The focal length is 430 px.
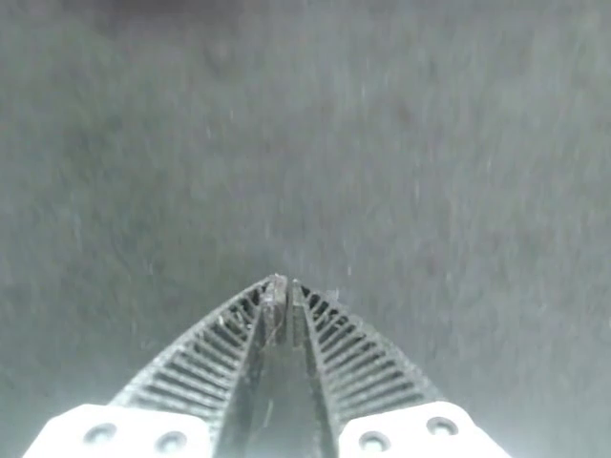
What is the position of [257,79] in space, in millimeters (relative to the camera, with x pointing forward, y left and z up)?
(160, 16, 52)

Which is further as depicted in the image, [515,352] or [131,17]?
[131,17]

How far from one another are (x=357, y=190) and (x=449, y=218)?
0.03 m

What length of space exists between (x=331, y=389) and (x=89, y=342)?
0.09 metres

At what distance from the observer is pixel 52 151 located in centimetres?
15.8

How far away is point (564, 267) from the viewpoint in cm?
14.0

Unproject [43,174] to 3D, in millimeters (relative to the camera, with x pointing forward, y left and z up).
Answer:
(156, 92, 17)

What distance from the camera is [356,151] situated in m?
0.15

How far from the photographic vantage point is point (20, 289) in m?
0.15

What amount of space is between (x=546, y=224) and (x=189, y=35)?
14.4 centimetres

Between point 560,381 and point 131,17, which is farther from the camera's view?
point 131,17

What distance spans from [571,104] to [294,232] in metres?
0.11

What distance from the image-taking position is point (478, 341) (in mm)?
137

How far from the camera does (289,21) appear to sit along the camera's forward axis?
0.539 feet

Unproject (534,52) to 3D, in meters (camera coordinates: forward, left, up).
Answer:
(0.157, -0.084, 0.061)

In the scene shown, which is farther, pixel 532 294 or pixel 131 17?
pixel 131 17

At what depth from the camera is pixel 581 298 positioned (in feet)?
0.45

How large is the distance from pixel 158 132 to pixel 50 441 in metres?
0.11

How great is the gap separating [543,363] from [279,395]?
0.08m

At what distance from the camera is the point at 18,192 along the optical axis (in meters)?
0.15

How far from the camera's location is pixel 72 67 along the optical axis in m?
0.16
